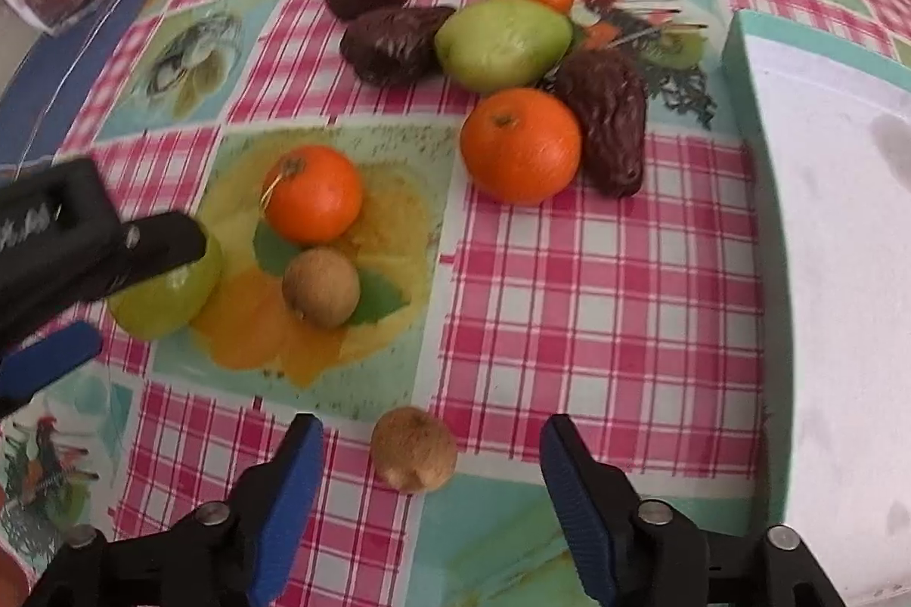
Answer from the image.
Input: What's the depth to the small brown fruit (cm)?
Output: The small brown fruit sits about 12 centimetres away.
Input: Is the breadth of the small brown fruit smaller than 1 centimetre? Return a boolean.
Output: False
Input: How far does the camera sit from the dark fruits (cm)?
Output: 13 centimetres, roughly.
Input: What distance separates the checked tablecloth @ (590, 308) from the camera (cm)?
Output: Estimated at 14 centimetres.
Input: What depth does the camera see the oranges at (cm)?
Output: Roughly 12 centimetres.
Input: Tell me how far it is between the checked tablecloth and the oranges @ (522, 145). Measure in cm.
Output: Just about 5 centimetres.
